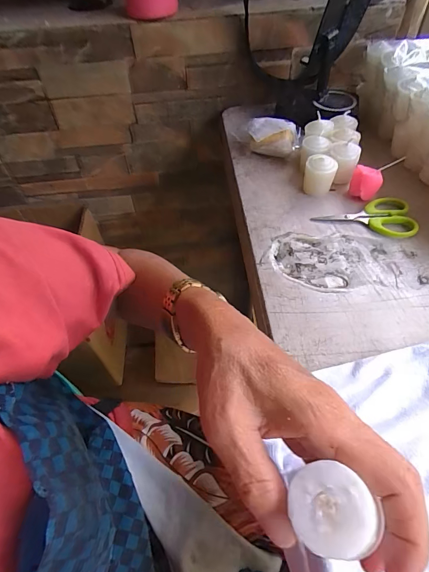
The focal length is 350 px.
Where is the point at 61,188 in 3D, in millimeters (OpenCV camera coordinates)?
(-330, -211, 764)

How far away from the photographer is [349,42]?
1.894 ft

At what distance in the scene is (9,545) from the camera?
0.697 ft

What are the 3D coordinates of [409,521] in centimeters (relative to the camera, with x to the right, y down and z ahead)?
(7.6, 9.2, 13.8)

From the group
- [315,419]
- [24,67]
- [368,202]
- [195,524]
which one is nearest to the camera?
[315,419]

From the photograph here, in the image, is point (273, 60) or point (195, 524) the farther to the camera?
point (273, 60)

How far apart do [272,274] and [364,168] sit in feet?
0.618

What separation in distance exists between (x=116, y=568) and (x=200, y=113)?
67.7 cm

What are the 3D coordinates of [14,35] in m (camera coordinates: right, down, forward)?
(-0.323, -0.406, 0.575)

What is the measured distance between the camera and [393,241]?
0.407 meters

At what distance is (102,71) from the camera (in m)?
0.605

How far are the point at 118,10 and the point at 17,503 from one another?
69.8 centimetres

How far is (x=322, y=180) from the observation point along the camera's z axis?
442 mm

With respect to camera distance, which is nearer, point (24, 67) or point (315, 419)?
point (315, 419)

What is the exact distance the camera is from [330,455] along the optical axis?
152 millimetres

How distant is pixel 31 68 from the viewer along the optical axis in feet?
1.919

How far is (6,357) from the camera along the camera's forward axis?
21.5cm

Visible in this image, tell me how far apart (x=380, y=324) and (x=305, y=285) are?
3.20 inches

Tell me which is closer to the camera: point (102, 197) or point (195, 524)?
point (195, 524)

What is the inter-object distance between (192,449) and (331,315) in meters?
0.239

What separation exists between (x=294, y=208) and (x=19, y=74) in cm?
50.9

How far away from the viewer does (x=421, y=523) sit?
0.448ft

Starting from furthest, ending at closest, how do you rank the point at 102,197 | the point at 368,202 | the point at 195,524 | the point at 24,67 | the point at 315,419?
the point at 102,197 → the point at 24,67 → the point at 368,202 → the point at 195,524 → the point at 315,419
